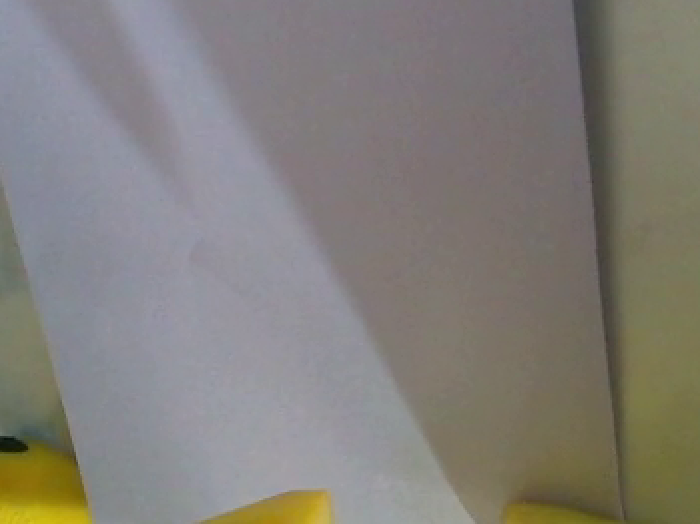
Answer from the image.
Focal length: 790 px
Euclidean pixel 423,319–pixel 697,248 (cm):
3.1
true distance pixel 176,497 to pixel 128,48 (cm):
7.5
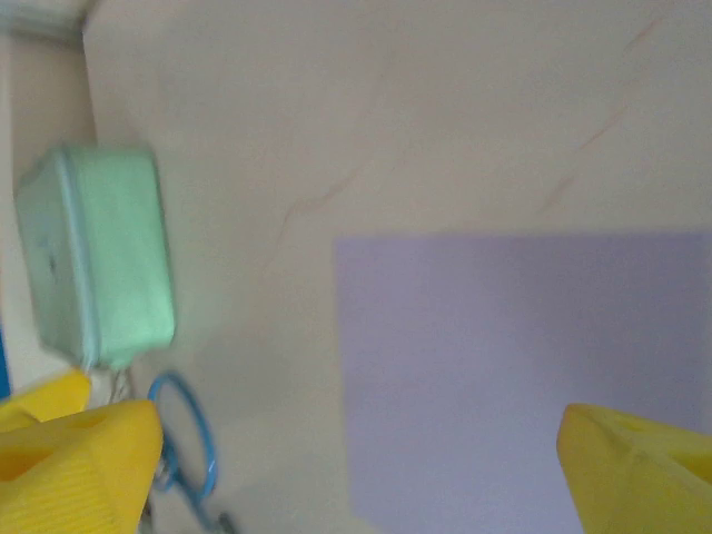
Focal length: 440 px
Euclidean pixel 418,295–pixel 169,116 (cm):
33.3
true distance pixel 251,324 to pixel 319,514 (cm):
15.7
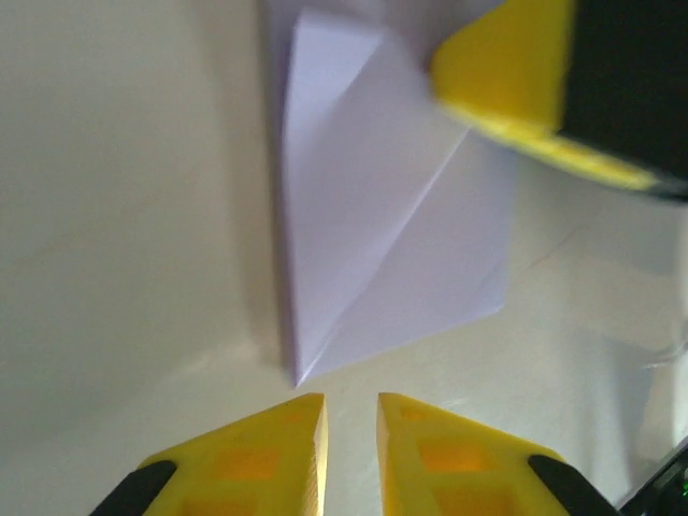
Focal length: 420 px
Euclidean pixel 102,39–pixel 227,228 (cm):
4.6
true distance pixel 73,211 to pixel 401,419 (cm):
7.7
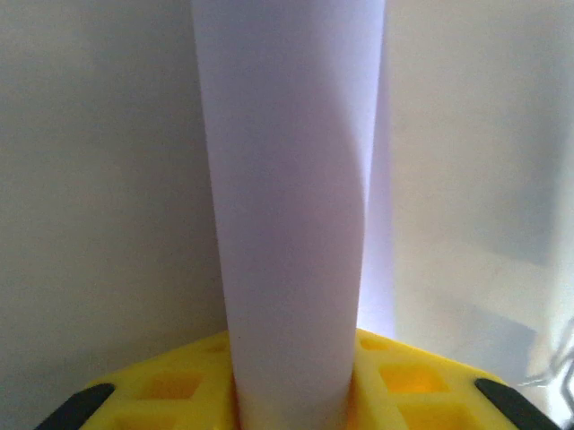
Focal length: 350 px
Euclidean pixel 465,311–pixel 461,217 (cm):
5.6
true distance pixel 289,417 to pixel 68,105 (cm):
7.1
